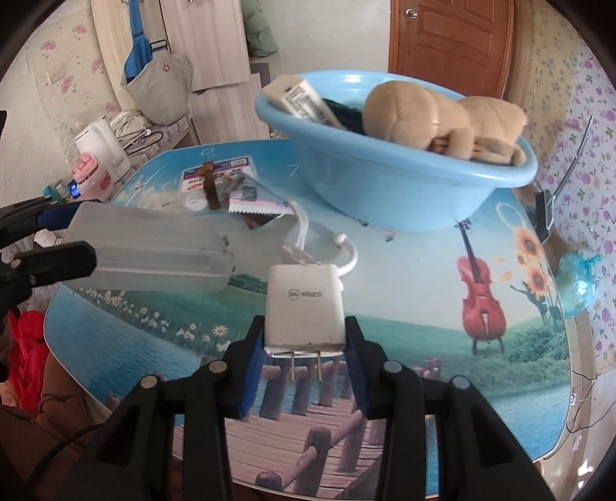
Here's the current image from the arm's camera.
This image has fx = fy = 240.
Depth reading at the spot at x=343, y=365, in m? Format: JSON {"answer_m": 0.129}
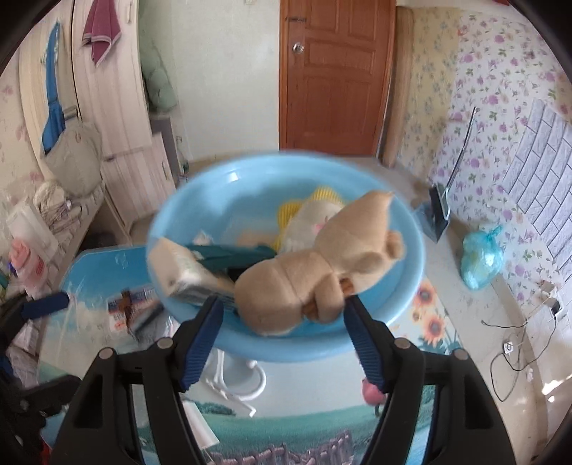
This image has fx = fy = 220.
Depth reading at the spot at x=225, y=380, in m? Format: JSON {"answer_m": 0.168}
